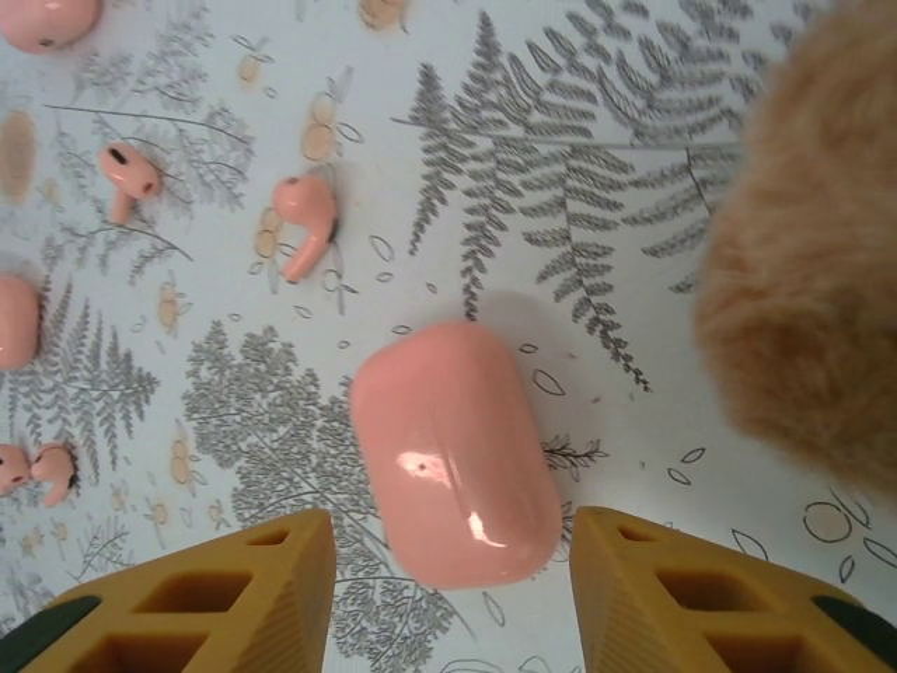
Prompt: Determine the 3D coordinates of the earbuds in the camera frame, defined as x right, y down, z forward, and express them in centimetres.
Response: (-4.2, -3.3, 15.5)

